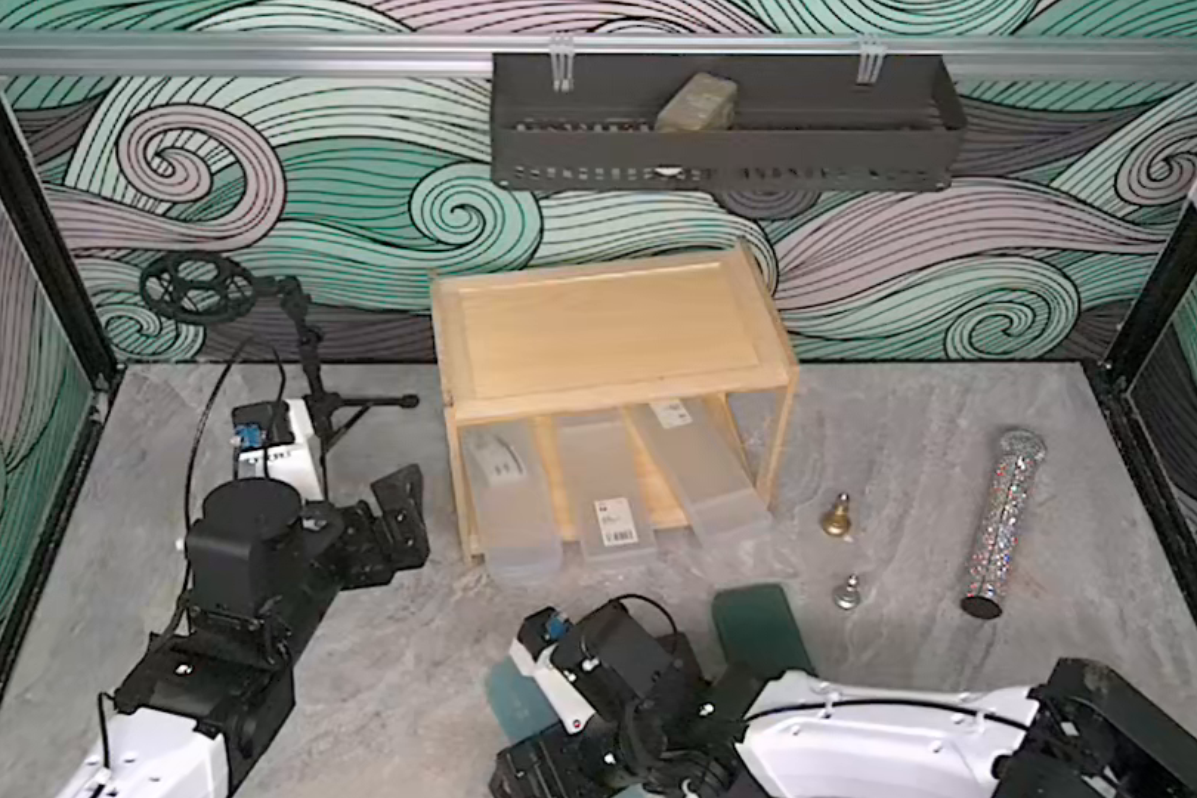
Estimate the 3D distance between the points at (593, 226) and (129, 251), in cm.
50.3
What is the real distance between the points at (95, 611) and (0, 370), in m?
0.265
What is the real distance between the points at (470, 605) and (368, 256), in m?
0.410
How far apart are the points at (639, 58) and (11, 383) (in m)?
0.705
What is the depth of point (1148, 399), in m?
1.238
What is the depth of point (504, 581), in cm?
105.0
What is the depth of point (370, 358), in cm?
126.6
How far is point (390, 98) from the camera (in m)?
1.031
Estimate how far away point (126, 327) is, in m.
1.247
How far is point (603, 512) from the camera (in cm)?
104.1
